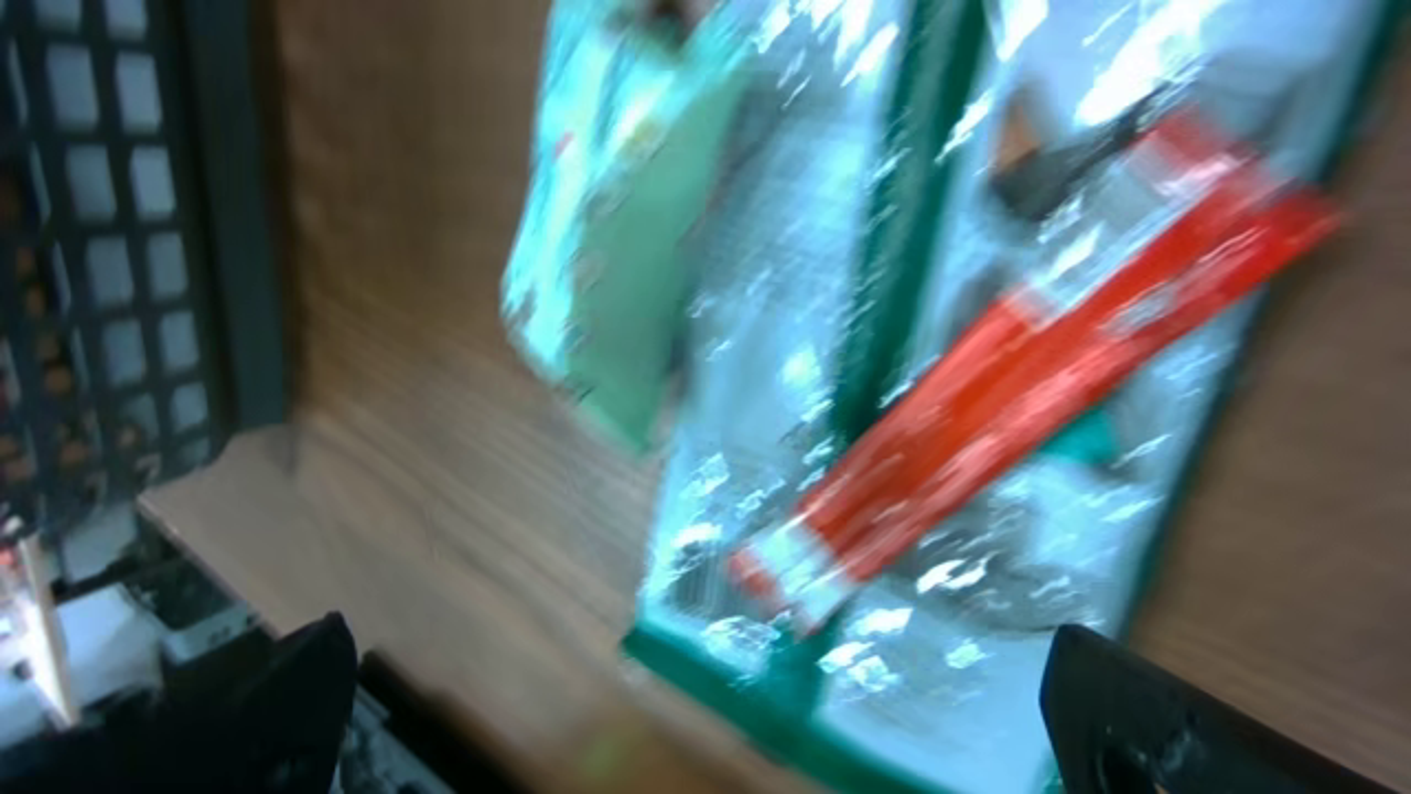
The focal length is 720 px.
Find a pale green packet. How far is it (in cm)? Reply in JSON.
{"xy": [640, 91], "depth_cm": 16.1}
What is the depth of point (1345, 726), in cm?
15.1
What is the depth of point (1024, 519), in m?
0.165
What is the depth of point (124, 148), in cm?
29.5
